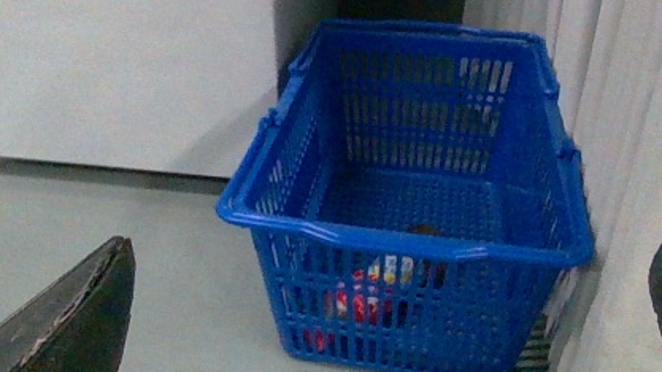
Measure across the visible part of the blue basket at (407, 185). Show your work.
True size ≈ 33.3 cm
Opposite edges: (240, 168), (588, 224)
Apparent size = sqrt((588 - 240)^2 + (224 - 168)^2) = 352 px
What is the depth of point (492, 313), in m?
0.607
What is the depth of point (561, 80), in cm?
69.9
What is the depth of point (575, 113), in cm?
64.3
